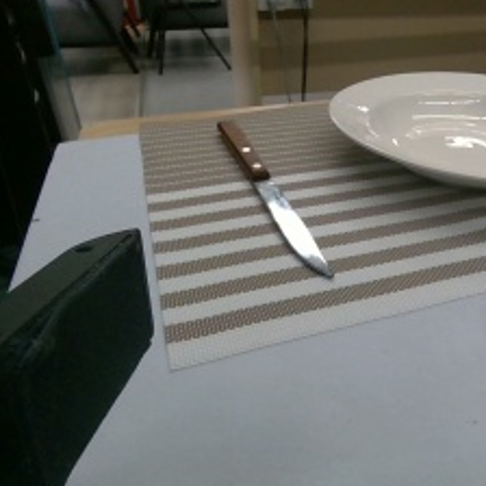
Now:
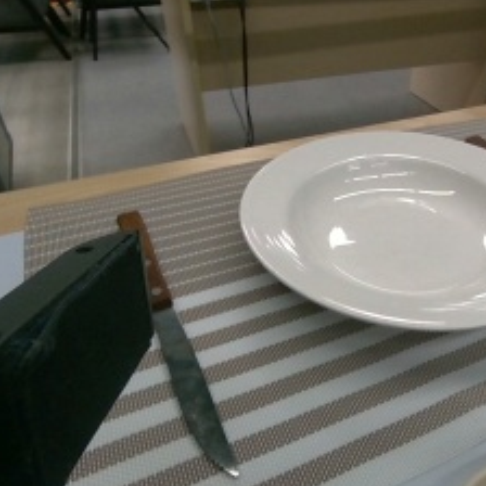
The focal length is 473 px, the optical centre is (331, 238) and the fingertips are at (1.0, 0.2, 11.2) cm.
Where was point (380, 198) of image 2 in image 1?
[449, 120]
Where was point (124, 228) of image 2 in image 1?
[225, 131]
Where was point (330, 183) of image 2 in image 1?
[406, 105]
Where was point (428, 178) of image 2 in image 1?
out of view
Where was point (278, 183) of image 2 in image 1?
[360, 100]
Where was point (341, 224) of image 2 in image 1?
[416, 135]
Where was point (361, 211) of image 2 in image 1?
[433, 126]
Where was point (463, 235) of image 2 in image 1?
out of view
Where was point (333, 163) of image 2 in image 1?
[407, 93]
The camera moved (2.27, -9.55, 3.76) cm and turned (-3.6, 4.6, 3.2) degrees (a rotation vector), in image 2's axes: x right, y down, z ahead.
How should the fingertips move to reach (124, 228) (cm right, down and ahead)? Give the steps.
In image 1: (225, 131)
Lens distortion: small
Without the rotation = (225, 131) rotated by (3.6, -4.6, -3.2) degrees = (175, 104)
Parallax in y = 104 - 228 = -124 px
Pixels from centre = 104 - 238 = -134 px
Depth = (focal length * move down - pixels from centre * move ahead) / parallax = (473 * (-9.55) - (-134) * 3.76) / (-124) = (-4517.15 - (-503.84)) / (-124) = -4013.31 / (-124) = 32.4 cm
Right of the camera = (x - centre x) * depth / focal length = (124 - 331) * 32.4 / 473 = -14.2 cm
Down from the camera = (y - centre y) * depth / focal length = (228 - 238) * 32.4 / 473 = -0.7 cm
Offset = (right, down, depth) - fingertips = (-14.2, -0.7, 32.4) - (1.0, 0.2, 11.2) = (-15.2, -0.9, 21.2) cm
Between the fingers? no
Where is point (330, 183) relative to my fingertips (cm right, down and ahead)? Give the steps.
In image 1: (406, 105)
Lens distortion: small
Without the rotation = (406, 105) rotated by (3.6, -4.6, -3.2) degrees = (360, 71)
Parallax in y = 71 - 183 = -112 px
Pixels from centre = 71 - 238 = -167 px
Depth = (focal length * move down - pixels from centre * move ahead) / parallax = (473 * (-9.55) - (-167) * 3.76) / (-112) = (-4517.15 - (-627.92)) / (-112) = -3889.23 / (-112) = 34.7 cm
Right of the camera = (x - centre x) * depth / focal length = (330 - 331) * 34.7 / 473 = -0.1 cm
Down from the camera = (y - centre y) * depth / focal length = (183 - 238) * 34.7 / 473 = -4.0 cm
Offset = (right, down, depth) - fingertips = (-0.1, -4.0, 34.7) - (1.0, 0.2, 11.2) = (-1.1, -4.2, 23.5) cm
Between the fingers? no
